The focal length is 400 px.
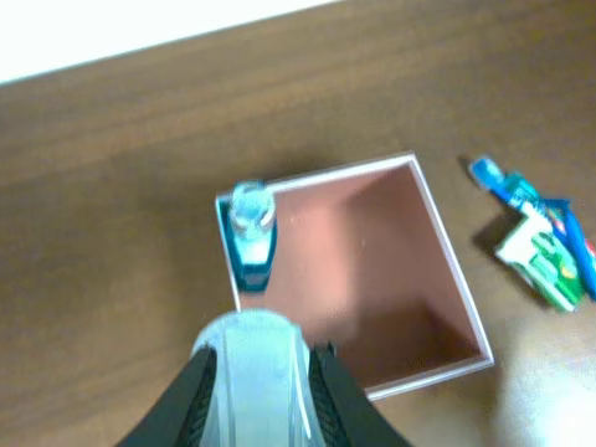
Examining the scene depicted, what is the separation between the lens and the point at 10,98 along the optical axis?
47.9cm

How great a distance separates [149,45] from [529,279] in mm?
535

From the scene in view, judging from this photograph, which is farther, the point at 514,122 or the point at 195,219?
the point at 514,122

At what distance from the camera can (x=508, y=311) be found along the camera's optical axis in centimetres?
44.1

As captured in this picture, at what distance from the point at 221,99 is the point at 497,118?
0.345 m

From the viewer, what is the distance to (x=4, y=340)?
38.8 centimetres

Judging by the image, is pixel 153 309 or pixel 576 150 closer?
pixel 153 309

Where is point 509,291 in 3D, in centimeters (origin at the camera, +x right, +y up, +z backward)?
(22.6, -7.3, -44.8)

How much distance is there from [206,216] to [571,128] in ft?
1.513

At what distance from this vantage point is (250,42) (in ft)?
1.743

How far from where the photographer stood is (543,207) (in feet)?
1.488

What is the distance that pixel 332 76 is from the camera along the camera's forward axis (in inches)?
20.59

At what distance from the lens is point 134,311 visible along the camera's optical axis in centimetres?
40.8

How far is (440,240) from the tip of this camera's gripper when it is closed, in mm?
307

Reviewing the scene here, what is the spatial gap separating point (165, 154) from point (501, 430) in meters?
0.457

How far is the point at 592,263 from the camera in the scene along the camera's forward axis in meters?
0.425

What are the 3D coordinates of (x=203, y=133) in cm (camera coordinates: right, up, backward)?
(-11.6, 10.9, -48.2)

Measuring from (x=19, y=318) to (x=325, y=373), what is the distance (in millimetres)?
440

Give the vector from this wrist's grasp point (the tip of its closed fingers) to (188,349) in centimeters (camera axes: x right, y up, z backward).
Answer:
(-10.4, -9.4, -30.6)

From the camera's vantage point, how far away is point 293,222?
0.454m

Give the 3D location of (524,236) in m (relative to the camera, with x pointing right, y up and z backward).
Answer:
(0.235, -0.014, -0.436)

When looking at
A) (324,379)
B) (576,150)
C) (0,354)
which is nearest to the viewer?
(324,379)

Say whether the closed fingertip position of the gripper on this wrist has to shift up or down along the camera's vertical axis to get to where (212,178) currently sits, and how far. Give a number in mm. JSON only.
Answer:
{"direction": "up", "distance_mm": 87}

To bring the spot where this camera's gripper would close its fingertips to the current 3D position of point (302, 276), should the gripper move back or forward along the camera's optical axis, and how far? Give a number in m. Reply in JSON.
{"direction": "forward", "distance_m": 0.341}

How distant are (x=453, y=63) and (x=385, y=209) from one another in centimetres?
23.4

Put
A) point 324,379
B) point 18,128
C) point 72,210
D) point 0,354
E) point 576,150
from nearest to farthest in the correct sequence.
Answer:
point 324,379
point 0,354
point 72,210
point 18,128
point 576,150
